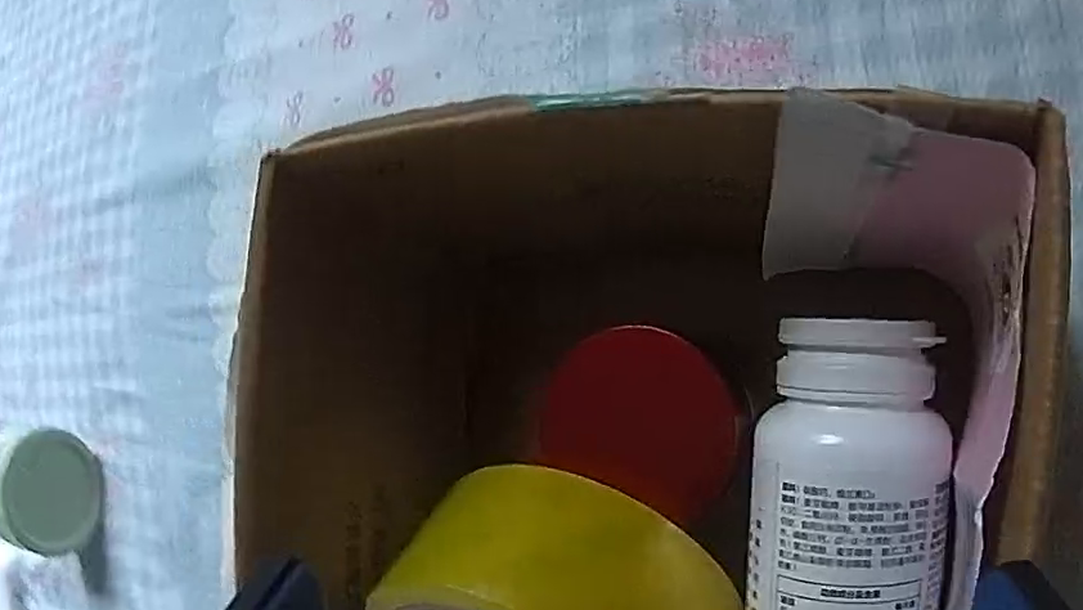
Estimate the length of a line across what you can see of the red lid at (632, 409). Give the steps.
Actual size: about 5.1 cm
Edge pixels: (549, 373), (737, 456)
Size in the image = sqrt((737 - 549)^2 + (456 - 373)^2) = 206 px
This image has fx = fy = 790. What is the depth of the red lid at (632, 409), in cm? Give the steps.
Depth = focal length * actual size / size in the image = 790 * 5.1 / 206 = 19.6 cm
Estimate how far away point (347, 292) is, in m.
0.197
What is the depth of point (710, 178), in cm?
16.1
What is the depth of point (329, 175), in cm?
17.8
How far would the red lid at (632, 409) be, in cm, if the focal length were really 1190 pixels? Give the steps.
Depth = focal length * actual size / size in the image = 1190 * 5.1 / 206 = 29.5 cm
